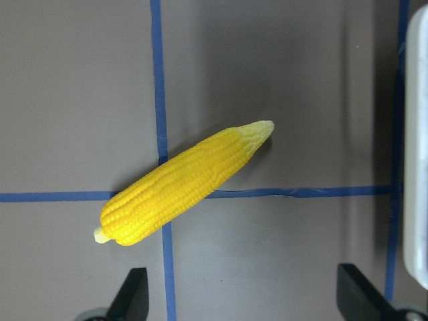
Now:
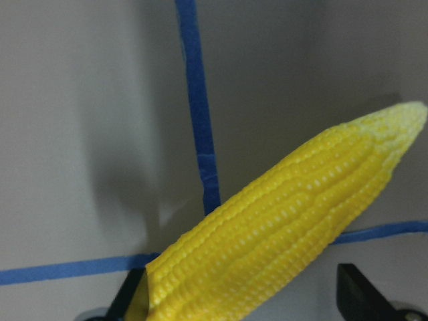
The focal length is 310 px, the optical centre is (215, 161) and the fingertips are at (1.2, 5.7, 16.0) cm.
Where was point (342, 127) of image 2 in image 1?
[229, 128]
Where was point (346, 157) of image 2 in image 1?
[226, 141]
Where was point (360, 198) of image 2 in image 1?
[230, 161]
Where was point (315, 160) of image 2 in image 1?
[212, 142]
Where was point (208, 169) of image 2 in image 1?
[162, 145]
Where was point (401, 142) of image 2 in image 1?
[256, 138]
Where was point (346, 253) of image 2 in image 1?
[237, 203]
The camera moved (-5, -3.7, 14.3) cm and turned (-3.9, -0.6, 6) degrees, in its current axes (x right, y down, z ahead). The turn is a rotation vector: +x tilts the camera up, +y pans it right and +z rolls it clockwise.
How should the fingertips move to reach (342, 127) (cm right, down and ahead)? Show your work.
In image 1: (229, 128)
Lens distortion: small
Corrected for the turn = (229, 128) rotated by (3.9, 0.6, -6) degrees = (228, 105)
Parallax in x = 228 − 342 = -114 px
Pixels from centre = 228 − 215 = 13 px
Depth = (focal length × move right − pixels from centre × move ahead) / parallax = (310 × (-5) − 13 × 14.3) / (-114) = (-1550 − 185.9) / (-114) = -1735.9 / (-114) = 15.2 cm
Right of the camera = (x − centre x) × depth / focal length = (342 − 215) × 15.2 / 310 = 6.2 cm
Down from the camera = (y − centre y) × depth / focal length = (127 − 161) × 15.2 / 310 = -1.7 cm
From the fingertips = (right, down, depth) − fingertips = (6.2, -1.7, 15.2) − (1.2, 5.7, 16.0) = (5.0, -7.4, -0.8) cm
Between the fingers? no
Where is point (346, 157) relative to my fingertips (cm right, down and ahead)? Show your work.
In image 1: (226, 141)
Lens distortion: small
Corrected for the turn = (226, 141) rotated by (3.9, 0.6, -6) degrees = (226, 118)
Parallax in x = 226 − 346 = -120 px
Pixels from centre = 226 − 215 = 11 px
Depth = (focal length × move right − pixels from centre × move ahead) / parallax = (310 × (-5) − 11 × 14.3) / (-120) = (-1550 − 157.3) / (-120) = -1707.3 / (-120) = 14.2 cm
Right of the camera = (x − centre x) × depth / focal length = (346 − 215) × 14.2 / 310 = 6.0 cm
Down from the camera = (y − centre y) × depth / focal length = (157 − 161) × 14.2 / 310 = -0.2 cm
From the fingertips = (right, down, depth) − fingertips = (6.0, -0.2, 14.2) − (1.2, 5.7, 16.0) = (4.8, -5.9, -1.8) cm
Between the fingers? no
